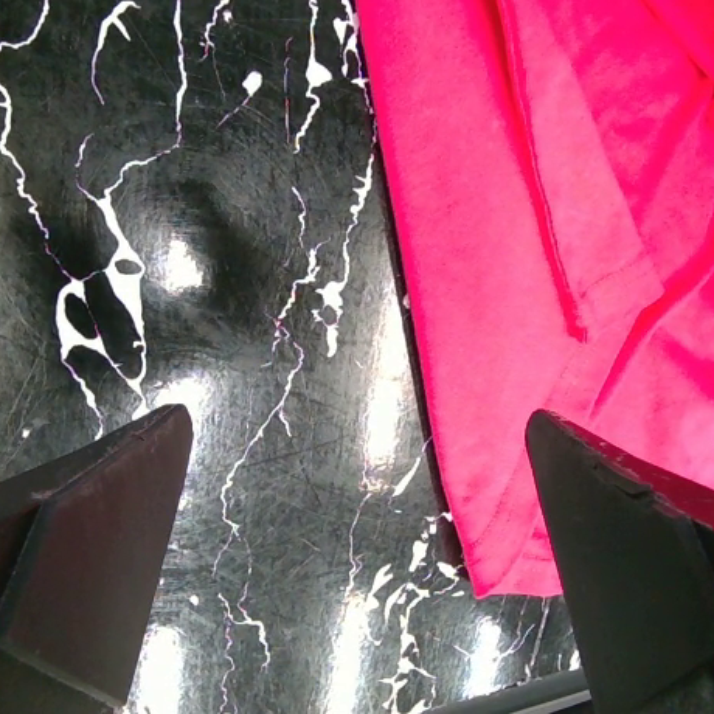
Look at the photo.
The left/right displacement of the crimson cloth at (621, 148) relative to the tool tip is 0.10 meters to the right.
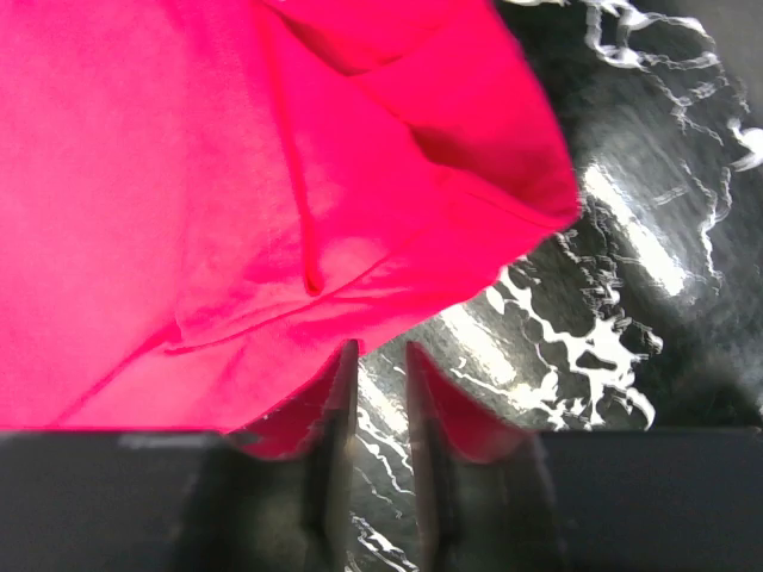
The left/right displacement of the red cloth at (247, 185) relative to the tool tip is 0.07 meters to the left.
